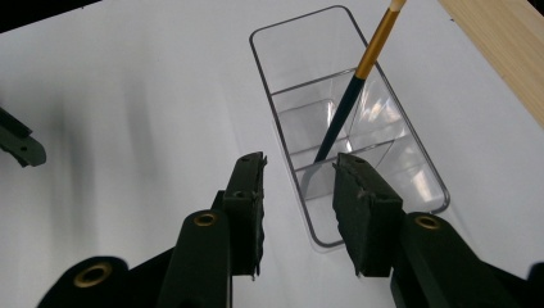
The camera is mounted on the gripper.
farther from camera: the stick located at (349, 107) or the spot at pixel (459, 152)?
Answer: spot at pixel (459, 152)
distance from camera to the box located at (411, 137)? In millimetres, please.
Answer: 134
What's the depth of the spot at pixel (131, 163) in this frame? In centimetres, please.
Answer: 26.1
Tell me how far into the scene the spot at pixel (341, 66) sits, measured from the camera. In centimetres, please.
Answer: 19.3
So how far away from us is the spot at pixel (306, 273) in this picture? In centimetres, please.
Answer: 20.5
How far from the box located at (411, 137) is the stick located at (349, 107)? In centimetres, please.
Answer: 4.1
